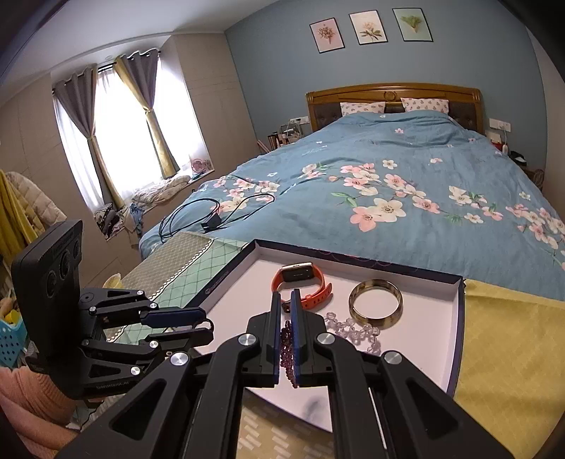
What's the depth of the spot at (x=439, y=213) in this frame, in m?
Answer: The camera is 0.444m from the spot at (x=439, y=213).
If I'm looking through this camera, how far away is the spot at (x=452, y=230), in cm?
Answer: It's roughly 37.9cm from the lens.
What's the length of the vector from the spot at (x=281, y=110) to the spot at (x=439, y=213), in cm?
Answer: Roughly 243.4cm.
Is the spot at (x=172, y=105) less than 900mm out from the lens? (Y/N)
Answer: N.
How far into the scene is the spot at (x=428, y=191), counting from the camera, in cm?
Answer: Somewhere near 56.1cm.
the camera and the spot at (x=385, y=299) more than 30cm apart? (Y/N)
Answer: N.
